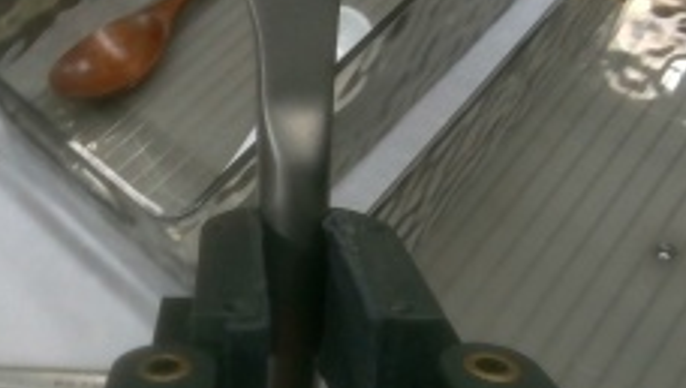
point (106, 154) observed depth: 12 inches.
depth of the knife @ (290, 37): 4 inches.
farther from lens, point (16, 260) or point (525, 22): Point (525, 22).
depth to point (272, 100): 4 inches.
